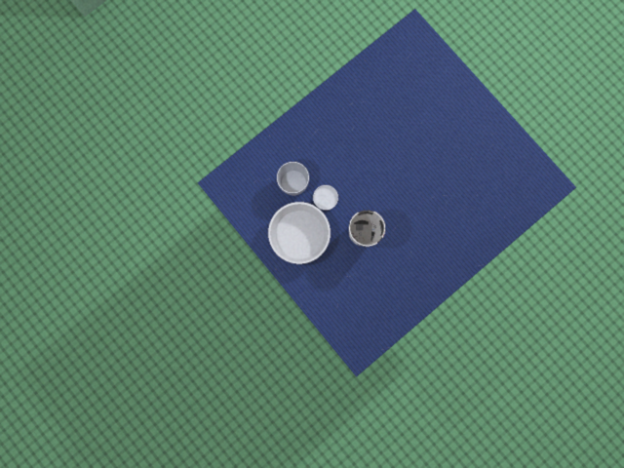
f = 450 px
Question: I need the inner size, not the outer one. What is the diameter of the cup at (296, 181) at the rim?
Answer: 0.07 m.

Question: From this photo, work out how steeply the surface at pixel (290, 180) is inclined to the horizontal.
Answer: 0°.

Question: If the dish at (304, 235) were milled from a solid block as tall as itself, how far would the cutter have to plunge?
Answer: 0.05 m.

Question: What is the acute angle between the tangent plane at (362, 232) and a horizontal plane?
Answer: 0°.

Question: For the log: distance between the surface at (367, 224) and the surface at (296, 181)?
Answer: 0.20 m.

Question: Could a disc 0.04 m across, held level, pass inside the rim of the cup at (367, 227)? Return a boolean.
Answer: True

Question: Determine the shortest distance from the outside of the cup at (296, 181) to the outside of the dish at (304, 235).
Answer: 0.02 m.

